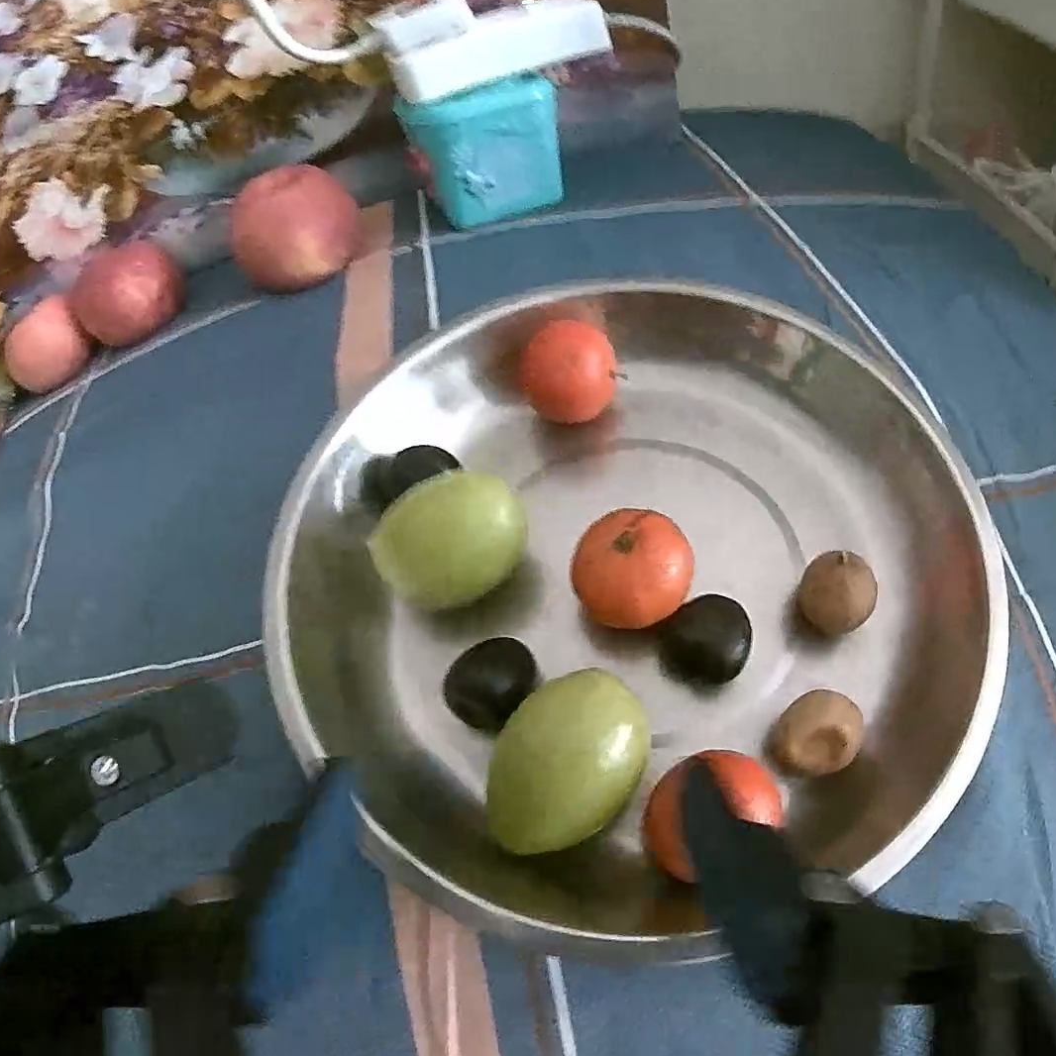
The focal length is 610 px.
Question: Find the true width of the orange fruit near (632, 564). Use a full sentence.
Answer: The true width of the orange fruit near (632, 564) is 35 mm.

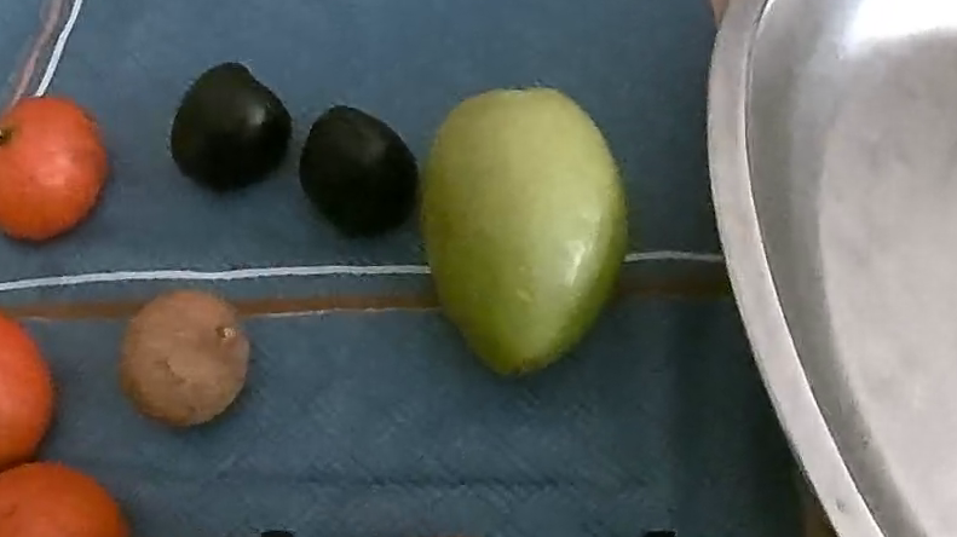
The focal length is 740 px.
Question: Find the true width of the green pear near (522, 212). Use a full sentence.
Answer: The true width of the green pear near (522, 212) is 35 mm.

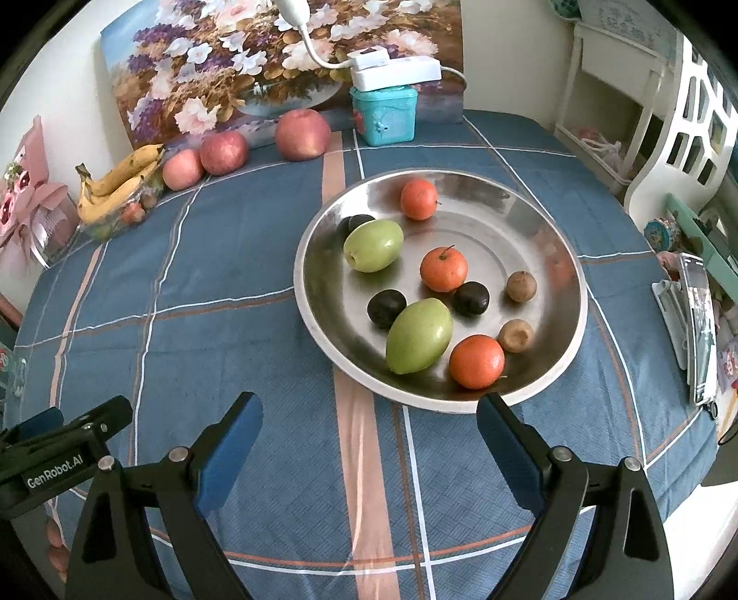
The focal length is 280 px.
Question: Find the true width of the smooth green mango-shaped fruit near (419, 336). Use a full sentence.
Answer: The true width of the smooth green mango-shaped fruit near (419, 336) is 36 mm.

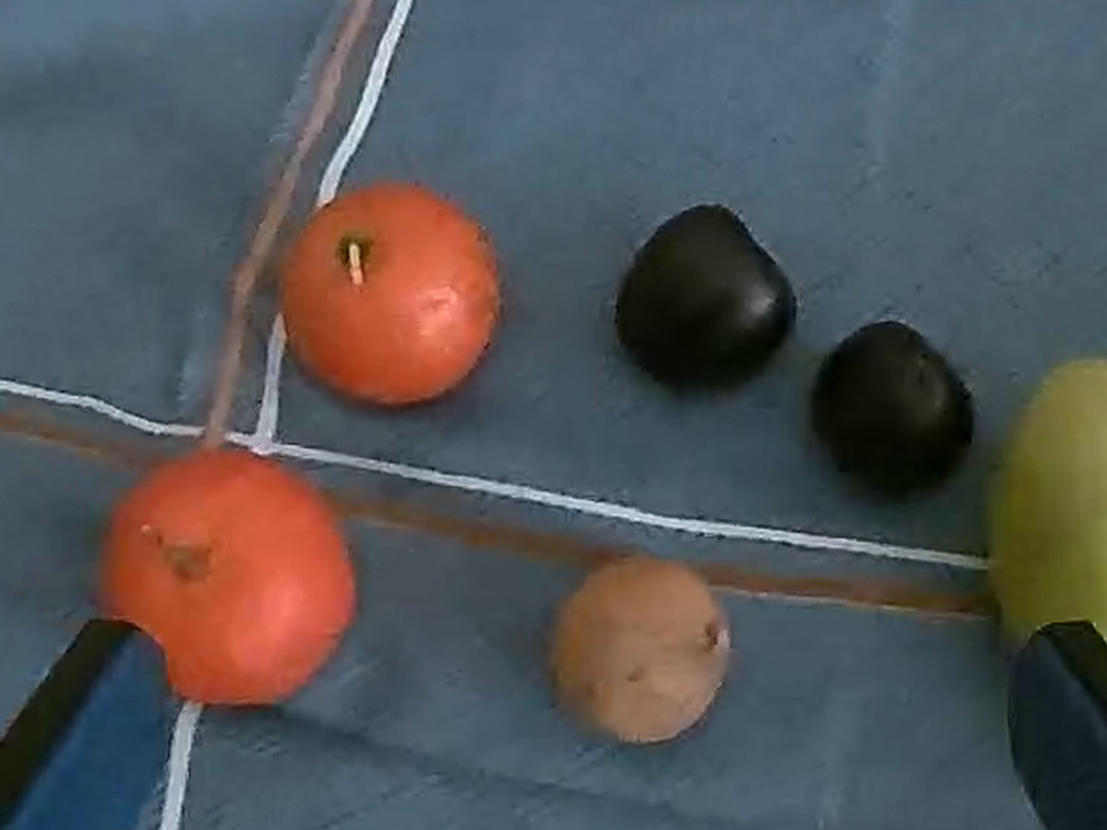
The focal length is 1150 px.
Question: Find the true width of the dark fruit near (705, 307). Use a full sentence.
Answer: The true width of the dark fruit near (705, 307) is 26 mm.

